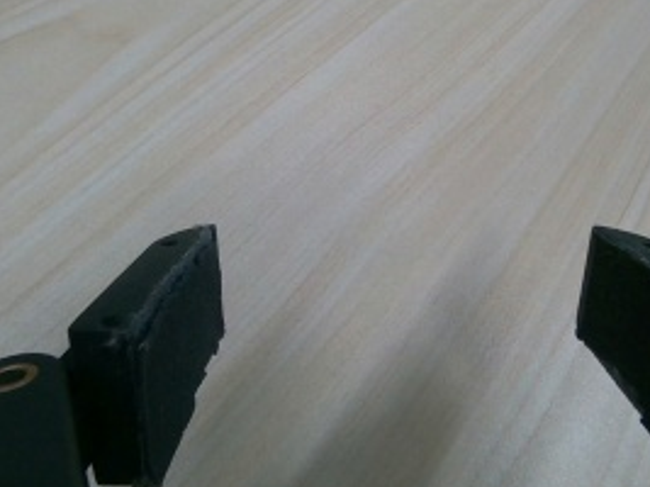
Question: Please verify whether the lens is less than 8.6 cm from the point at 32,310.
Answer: No.

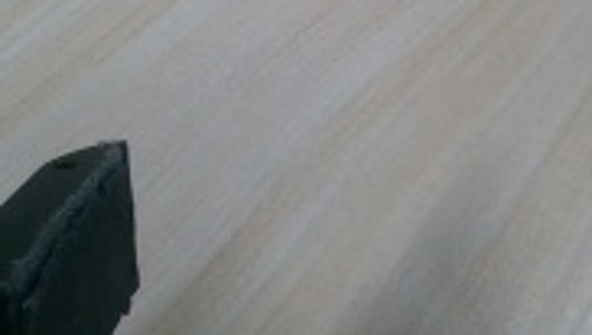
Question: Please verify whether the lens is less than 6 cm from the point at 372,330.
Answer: No.

